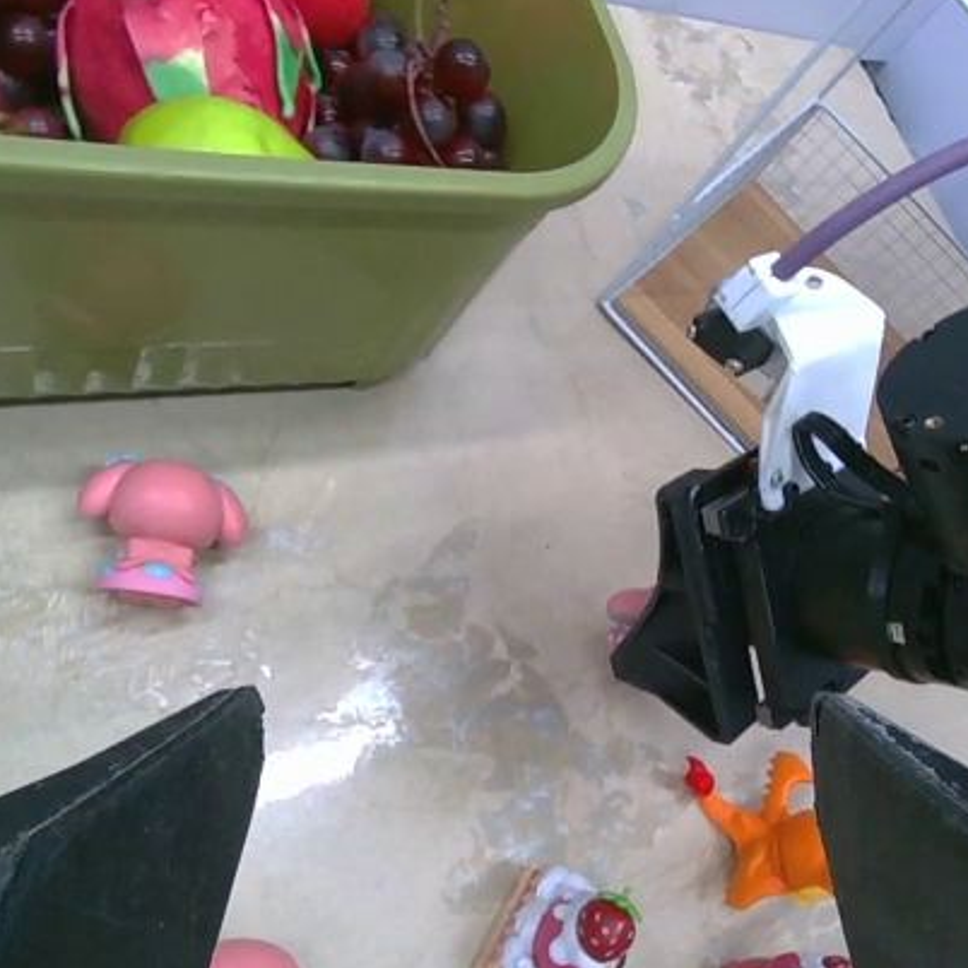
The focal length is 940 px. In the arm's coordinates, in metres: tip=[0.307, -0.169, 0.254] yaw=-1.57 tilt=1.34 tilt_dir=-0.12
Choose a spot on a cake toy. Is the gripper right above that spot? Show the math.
Cake toy: at (559, 940)
Where the gripper would land: (251, 894)
Error right in the picture: about 0.101 m
Error up in the picture: about -0.016 m
Picture right, in the arm's axes = (cos(yaw), sin(yaw)) = (cos(-1.57), sin(-1.57)) = (0.001, -1.000)
Picture up, in the arm's axes = (-sin(yaw), cos(yaw)) = (1.000, 0.001)
Move = error right * picture right + error up * picture up = 0.101 * (0.001, -1.000) + (-0.016) * (1.000, 0.001) = (-0.016, -0.101) m
Target = tip + move = (0.307, -0.169) + (-0.016, -0.101) = (0.291, -0.270) m
Distance to move = sqrt((-0.016)^2 + (-0.101)^2) = 0.102 m
Lined up (within 0.02 m)? 0.102 >= 0.02, so no
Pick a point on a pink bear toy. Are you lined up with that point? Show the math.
Pink bear toy: at (169, 511)
Where the gripper would land: (251, 894)
Error right in the picture: about -0.055 m
Error up in the picture: about 0.125 m
Picture right, in the arm's axes = (cos(yaw), sin(yaw)) = (cos(-1.57), sin(-1.57)) = (0.001, -1.000)
Picture up, in the arm's axes = (-sin(yaw), cos(yaw)) = (1.000, 0.001)
Move = error right * picture right + error up * picture up = -0.055 * (0.001, -1.000) + 0.125 * (1.000, 0.001) = (0.125, 0.055) m
Target = tip + move = (0.307, -0.169) + (0.125, 0.055) = (0.432, -0.114) m
Distance to move = sqrt(0.125^2 + 0.055^2) = 0.137 m
Lined up (within 0.02 m)? 0.137 >= 0.02, so no
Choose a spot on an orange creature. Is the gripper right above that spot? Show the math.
Orange creature: at (778, 848)
Where the gripper would land: (251, 894)
Error right in the picture: about 0.221 m
Error up in the picture: about 0.029 m
Picture right, in the arm's axes = (cos(yaw), sin(yaw)) = (cos(-1.57), sin(-1.57)) = (0.001, -1.000)
Picture up, in the arm's axes = (-sin(yaw), cos(yaw)) = (1.000, 0.001)
Move = error right * picture right + error up * picture up = 0.221 * (0.001, -1.000) + 0.029 * (1.000, 0.001) = (0.029, -0.221) m
Target = tip + move = (0.307, -0.169) + (0.029, -0.221) = (0.336, -0.390) m
Distance to move = sqrt(0.029^2 + (-0.221)^2) = 0.223 m
Lined up (within 0.02 m)? 0.223 >= 0.02, so no
